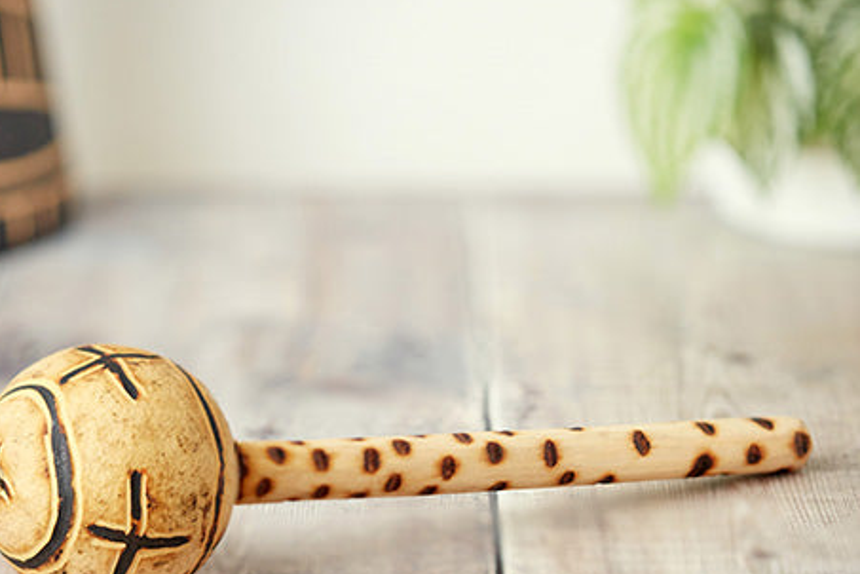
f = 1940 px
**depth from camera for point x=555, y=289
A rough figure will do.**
0.73m

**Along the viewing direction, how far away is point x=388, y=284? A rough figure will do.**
0.74m

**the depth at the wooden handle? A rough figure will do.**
0.53m

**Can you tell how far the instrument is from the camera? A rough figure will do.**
0.48m

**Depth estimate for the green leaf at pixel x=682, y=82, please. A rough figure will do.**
0.70m

